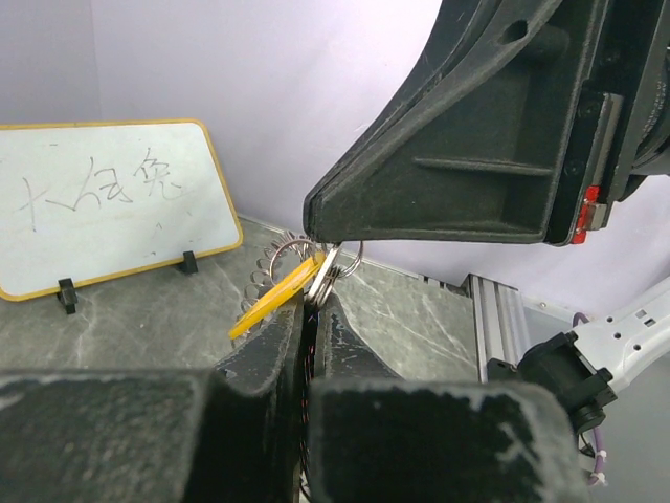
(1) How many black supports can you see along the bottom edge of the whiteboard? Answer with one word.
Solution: Two
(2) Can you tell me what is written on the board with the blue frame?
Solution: The board's frame is yellow, not blue, and it has handwritten Chinese characters on it.
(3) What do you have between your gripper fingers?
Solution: A ring of keys with a yellow piece
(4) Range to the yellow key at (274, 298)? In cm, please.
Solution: 13 cm
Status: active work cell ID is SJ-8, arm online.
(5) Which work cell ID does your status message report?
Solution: The active work cell ID is SJ-8.
